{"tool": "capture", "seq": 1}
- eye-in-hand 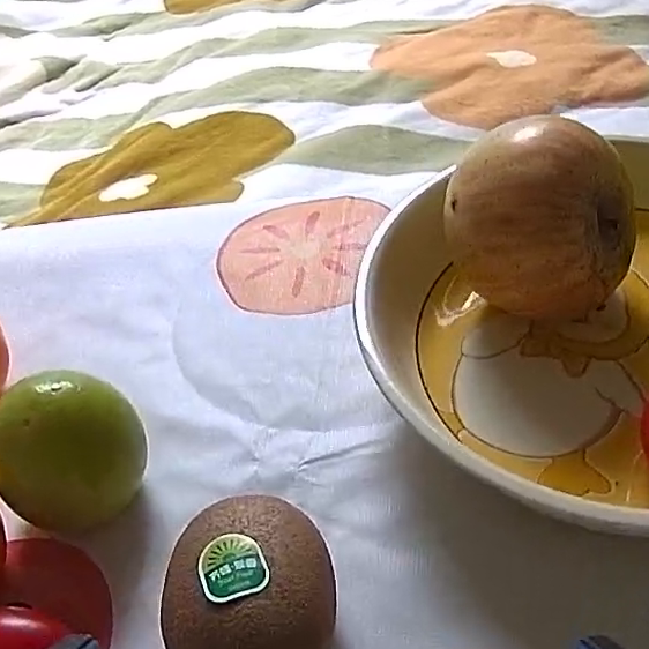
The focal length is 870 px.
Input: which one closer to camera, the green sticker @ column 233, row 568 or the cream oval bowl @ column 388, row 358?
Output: the green sticker
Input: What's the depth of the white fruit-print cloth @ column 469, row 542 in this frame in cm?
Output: 26.5 centimeters
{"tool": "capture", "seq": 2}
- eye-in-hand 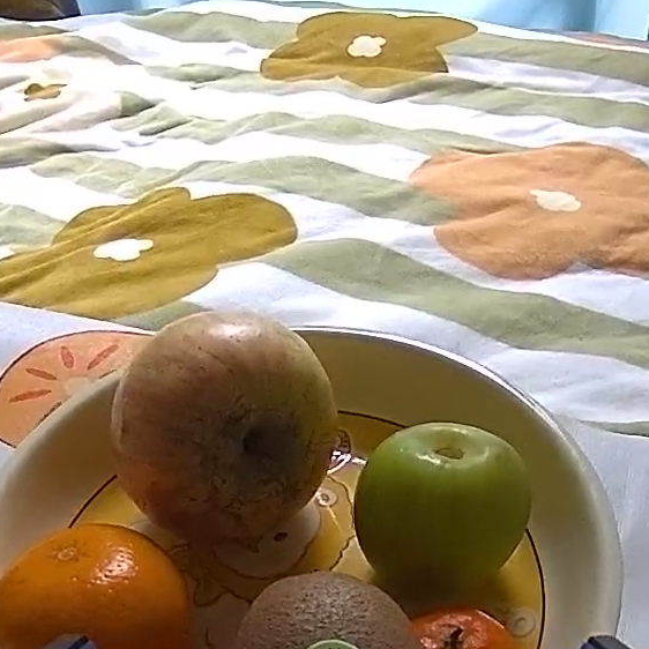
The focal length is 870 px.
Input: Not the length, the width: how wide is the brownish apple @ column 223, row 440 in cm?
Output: 7.1 centimeters
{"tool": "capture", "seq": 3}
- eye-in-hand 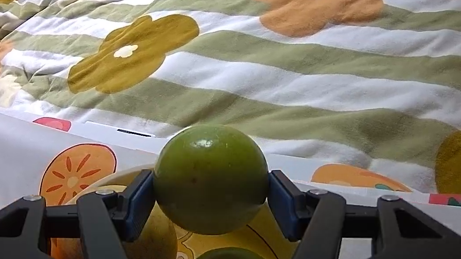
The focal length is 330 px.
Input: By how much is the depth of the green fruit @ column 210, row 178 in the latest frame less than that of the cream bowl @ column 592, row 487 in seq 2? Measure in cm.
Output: 13.9 centimeters
